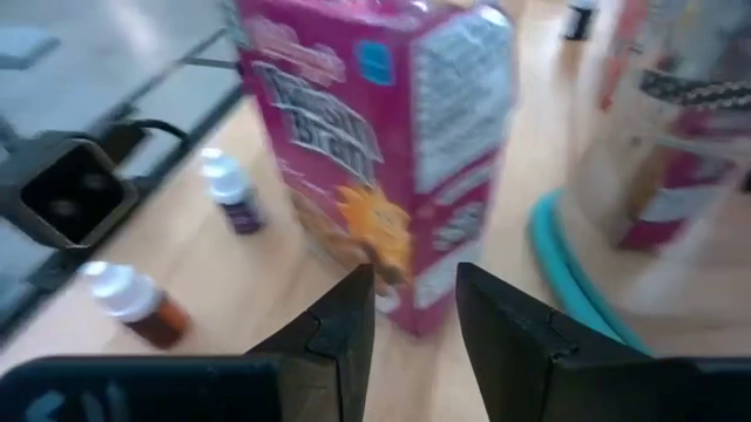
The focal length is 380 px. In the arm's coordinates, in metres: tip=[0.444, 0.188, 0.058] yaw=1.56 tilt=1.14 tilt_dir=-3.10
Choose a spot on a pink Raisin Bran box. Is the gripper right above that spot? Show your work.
Pink Raisin Bran box: at (379, 83)
Where the gripper would land: (417, 362)
Gap right in the image ≈ -0.005 m
Gap up in the image ≈ 0.012 m
Image right, in the arm's axes = (cos(yaw), sin(yaw)) = (cos(1.56), sin(1.56)) = (0.011, 1.000)
Image up, in the arm's axes = (-sin(yaw), cos(yaw)) = (-1.000, 0.011)
Move = gap right * image right + gap up * image up = -0.005 * (0.011, 1.000) + 0.012 * (-1.000, 0.011) = (-0.012, -0.005) m
Target = tip + move = (0.444, 0.188) + (-0.012, -0.005) = (0.432, 0.183) m
Distance to move = sqrt((-0.012)^2 + (-0.005)^2) = 0.013 m
Lined up (within 0.02 m)? 0.013 < 0.02, so yes
